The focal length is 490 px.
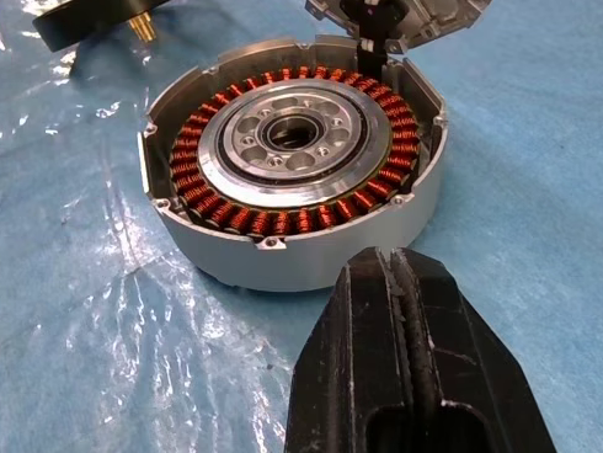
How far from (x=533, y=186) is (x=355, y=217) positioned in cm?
7.5

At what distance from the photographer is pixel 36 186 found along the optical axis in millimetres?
203

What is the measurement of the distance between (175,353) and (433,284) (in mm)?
98

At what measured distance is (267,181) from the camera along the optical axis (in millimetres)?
141

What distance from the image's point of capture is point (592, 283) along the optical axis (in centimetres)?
14.1

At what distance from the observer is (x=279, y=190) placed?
0.139 m

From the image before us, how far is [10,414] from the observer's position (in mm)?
145

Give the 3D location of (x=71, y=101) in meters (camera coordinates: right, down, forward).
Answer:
(-0.109, -0.060, 0.236)

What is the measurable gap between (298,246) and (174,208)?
0.043 m

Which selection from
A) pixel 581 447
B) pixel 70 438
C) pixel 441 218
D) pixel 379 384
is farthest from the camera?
pixel 441 218

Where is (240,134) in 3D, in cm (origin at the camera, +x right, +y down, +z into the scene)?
(-1.9, -2.9, 15.5)

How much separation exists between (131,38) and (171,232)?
0.160 meters

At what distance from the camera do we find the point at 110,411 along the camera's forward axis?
0.141 metres

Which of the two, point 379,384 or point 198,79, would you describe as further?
point 198,79

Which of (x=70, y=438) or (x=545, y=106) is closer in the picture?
(x=70, y=438)

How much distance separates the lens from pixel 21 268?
17.7cm

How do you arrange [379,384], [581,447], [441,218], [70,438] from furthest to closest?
[441,218]
[70,438]
[581,447]
[379,384]

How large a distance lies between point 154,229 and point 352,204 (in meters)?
0.080

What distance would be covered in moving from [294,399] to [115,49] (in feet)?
0.796

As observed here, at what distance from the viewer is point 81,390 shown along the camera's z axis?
146 millimetres

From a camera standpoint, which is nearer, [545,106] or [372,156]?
[372,156]

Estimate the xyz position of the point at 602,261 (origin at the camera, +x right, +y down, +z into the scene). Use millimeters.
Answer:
(93, 11, 145)

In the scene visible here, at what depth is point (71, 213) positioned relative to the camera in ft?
0.625
